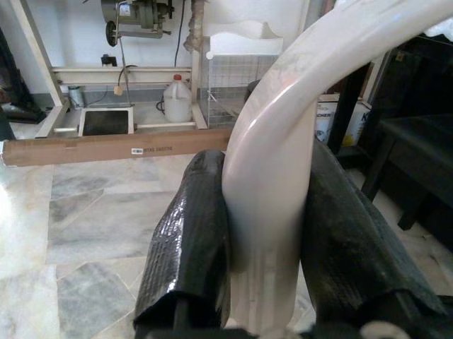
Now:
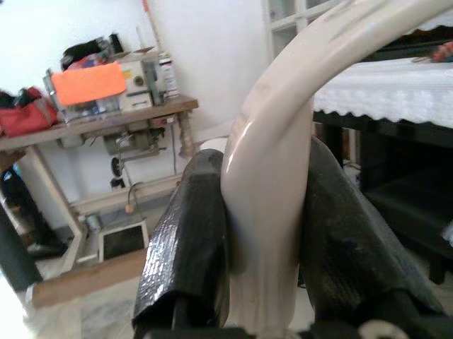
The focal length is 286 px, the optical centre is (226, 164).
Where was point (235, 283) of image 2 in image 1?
moved
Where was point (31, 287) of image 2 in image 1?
[2, 143]
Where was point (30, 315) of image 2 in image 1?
[1, 169]
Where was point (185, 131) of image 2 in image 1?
[197, 16]
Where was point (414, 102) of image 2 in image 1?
out of view
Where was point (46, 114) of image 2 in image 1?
out of view
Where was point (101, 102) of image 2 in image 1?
out of view
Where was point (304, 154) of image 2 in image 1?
on the gripper
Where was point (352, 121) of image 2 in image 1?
hidden
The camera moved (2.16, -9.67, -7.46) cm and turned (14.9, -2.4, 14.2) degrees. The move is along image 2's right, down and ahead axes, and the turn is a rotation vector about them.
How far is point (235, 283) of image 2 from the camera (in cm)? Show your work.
In image 1: it moved, so can't triangulate
Depth ≈ 7.7 cm
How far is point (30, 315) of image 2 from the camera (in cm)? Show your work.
In image 1: (1, 169)
Lens distortion: small
Without the rotation = (1, 169) rotated by (-14.9, 2.4, -14.2) degrees = (24, 300)
Parallax in y = 300 − 315 = -15 px
Pixels from centre = 300 − 164 = 136 px
Depth = (focal length × move down − pixels from centre × move ahead) ÷ parallax = (286 × (-9.67) − 136 × (-7.46)) ÷ (-15) = (-2765.62 − (-1014.56)) ÷ (-15) = -1751.06 ÷ (-15) = 116.7 cm
